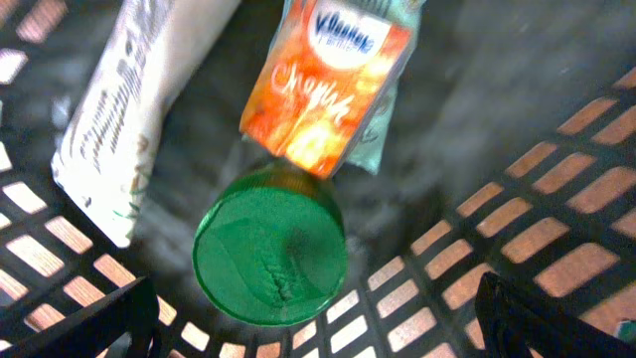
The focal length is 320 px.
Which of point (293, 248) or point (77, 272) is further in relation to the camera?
point (77, 272)

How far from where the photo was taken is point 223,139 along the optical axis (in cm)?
20.5

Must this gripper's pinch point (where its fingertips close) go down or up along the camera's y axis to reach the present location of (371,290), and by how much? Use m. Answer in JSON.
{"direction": "down", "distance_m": 0.036}

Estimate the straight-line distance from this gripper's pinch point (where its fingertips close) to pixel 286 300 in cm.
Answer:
5.1

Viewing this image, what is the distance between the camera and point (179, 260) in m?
0.23

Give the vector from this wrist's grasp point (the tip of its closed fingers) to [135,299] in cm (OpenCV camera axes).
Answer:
(-4.7, -0.2, -1.2)

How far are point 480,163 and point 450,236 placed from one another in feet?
0.18

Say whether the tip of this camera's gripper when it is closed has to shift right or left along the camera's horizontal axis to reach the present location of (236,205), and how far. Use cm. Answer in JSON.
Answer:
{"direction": "left", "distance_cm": 3.2}

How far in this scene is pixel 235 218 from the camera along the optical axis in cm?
13.1

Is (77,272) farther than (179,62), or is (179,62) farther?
(77,272)

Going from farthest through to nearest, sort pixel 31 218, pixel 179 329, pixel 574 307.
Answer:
pixel 179 329 → pixel 31 218 → pixel 574 307

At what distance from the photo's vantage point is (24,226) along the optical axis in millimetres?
179

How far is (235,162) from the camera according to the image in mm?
209

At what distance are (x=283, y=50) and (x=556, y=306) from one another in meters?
0.15

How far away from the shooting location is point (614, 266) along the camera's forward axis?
117mm

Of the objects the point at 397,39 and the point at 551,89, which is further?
the point at 551,89

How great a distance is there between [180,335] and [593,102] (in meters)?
0.29

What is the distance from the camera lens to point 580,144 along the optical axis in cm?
16.5

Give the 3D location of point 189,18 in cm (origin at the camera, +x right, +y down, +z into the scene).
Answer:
(-6.0, -7.4, 14.8)

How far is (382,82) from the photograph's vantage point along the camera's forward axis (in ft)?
0.47

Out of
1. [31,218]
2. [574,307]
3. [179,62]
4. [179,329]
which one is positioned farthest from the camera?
[179,329]

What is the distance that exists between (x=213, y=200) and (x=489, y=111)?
186mm

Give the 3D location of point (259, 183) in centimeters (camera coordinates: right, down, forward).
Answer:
(-2.4, 0.2, 13.2)

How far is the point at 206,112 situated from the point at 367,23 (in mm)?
112

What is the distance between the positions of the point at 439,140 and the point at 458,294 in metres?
0.10

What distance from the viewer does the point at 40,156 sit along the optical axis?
0.20 metres

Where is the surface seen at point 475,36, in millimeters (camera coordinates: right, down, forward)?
(91, -84, 187)
